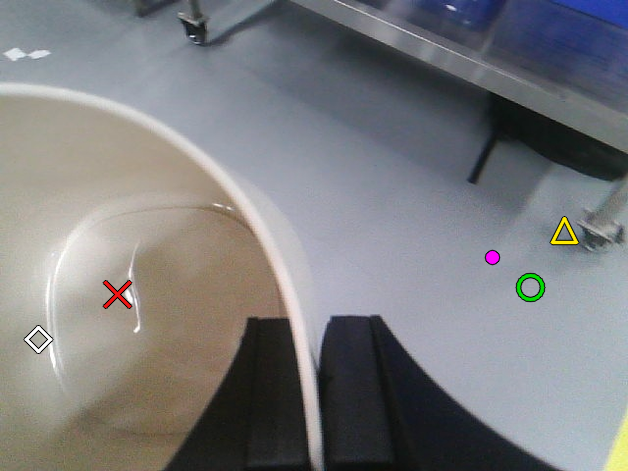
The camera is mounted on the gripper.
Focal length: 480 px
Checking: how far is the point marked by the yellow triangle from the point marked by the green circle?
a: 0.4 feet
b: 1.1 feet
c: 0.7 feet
c
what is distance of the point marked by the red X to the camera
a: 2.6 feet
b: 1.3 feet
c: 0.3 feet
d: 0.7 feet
d
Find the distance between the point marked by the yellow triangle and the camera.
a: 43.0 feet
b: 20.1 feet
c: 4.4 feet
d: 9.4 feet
c
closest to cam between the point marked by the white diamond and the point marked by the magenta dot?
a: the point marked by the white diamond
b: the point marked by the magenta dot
a
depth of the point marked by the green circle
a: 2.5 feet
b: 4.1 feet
b
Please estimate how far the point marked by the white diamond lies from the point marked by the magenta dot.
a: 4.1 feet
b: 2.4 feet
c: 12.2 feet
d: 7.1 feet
a
